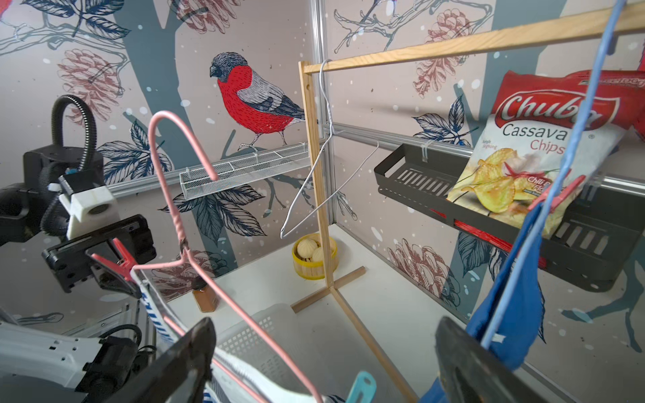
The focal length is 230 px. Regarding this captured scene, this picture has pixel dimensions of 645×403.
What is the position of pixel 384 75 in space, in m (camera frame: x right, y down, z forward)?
(0.174, -0.332, 0.648)

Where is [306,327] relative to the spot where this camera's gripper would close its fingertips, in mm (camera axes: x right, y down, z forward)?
(-48, 281, 529)

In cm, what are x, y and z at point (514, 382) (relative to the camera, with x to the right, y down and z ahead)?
(5.2, 4.7, 6.2)

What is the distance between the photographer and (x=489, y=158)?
15.85 inches

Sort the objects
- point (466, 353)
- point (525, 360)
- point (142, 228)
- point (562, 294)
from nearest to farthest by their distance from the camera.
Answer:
point (466, 353) < point (142, 228) < point (562, 294) < point (525, 360)

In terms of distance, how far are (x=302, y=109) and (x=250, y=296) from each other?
25.36 inches

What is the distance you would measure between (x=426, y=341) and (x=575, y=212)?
1.335ft

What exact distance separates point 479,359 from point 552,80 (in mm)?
479

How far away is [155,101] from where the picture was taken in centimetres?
62.1

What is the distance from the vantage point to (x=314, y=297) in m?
0.693

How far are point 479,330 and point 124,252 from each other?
1.380ft

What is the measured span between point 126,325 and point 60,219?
0.408 meters

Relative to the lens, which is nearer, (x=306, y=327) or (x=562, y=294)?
(x=562, y=294)

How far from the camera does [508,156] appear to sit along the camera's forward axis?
0.374 meters

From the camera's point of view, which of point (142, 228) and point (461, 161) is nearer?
point (142, 228)

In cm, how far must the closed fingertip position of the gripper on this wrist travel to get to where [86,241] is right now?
34.3

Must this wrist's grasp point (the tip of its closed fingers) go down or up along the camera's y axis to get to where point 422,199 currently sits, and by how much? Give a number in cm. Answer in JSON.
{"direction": "up", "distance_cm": 5.0}

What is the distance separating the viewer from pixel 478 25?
0.441 metres

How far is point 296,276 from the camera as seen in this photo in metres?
0.788

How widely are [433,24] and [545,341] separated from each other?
710 millimetres

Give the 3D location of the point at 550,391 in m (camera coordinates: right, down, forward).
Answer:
(0.476, 0.376, 0.473)

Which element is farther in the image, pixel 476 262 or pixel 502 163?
pixel 476 262

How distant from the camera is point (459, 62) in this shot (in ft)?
1.604

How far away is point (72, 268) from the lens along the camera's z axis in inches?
10.75

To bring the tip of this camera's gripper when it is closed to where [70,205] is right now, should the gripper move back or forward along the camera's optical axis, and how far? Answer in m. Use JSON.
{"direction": "forward", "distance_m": 0.161}

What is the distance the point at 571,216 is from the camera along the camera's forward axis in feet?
1.155

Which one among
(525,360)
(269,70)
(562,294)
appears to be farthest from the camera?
(269,70)
